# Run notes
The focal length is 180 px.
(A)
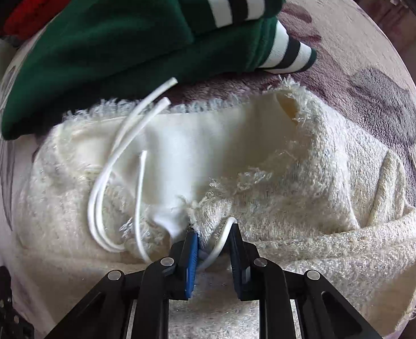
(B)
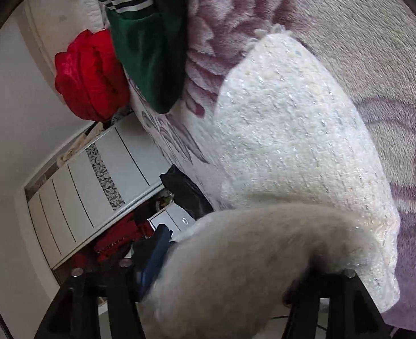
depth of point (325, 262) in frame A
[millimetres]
78
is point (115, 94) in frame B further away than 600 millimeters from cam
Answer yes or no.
Yes
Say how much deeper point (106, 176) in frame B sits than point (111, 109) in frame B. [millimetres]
851
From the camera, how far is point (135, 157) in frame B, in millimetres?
1792
